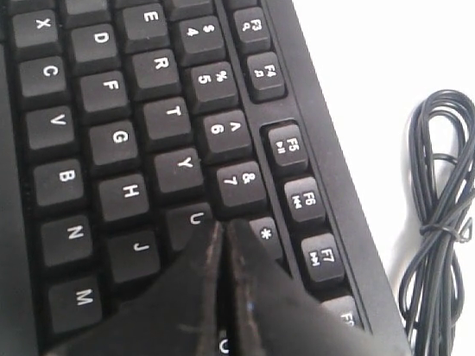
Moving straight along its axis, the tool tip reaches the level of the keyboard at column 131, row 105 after 4.5 cm.
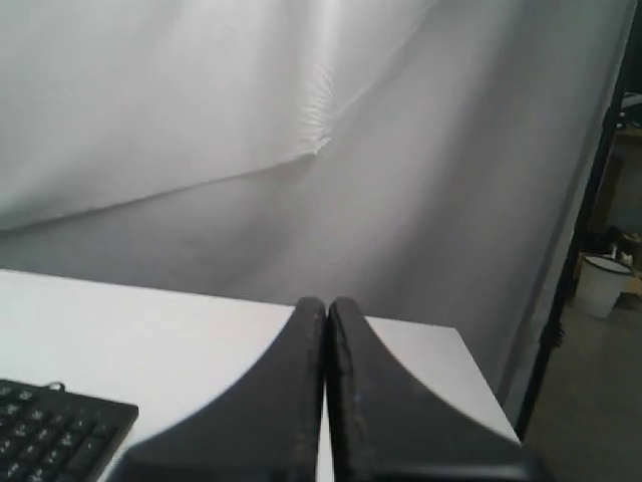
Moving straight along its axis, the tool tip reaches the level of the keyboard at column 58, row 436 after 22.0 cm.
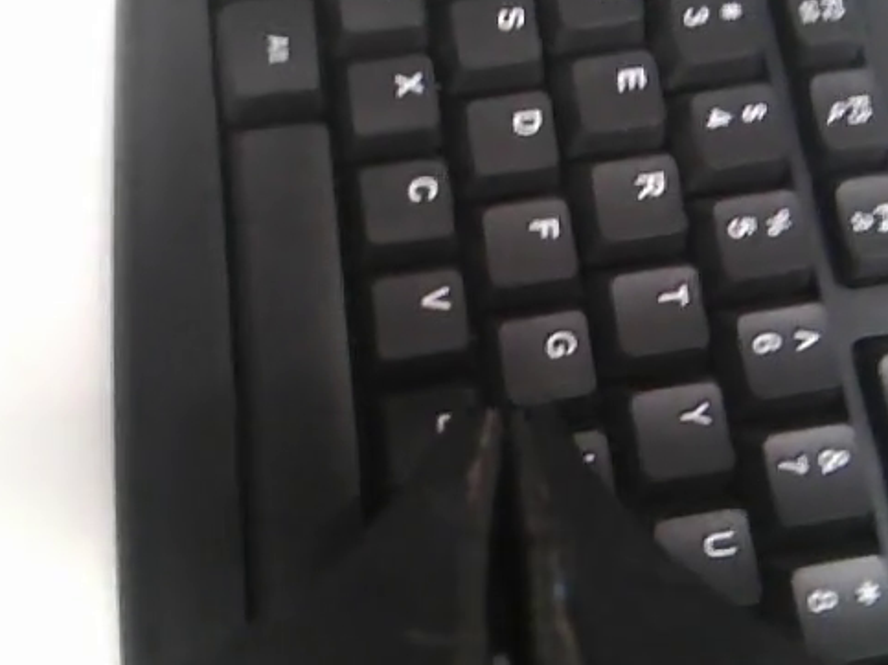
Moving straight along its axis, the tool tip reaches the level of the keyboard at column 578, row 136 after 5.1 cm.
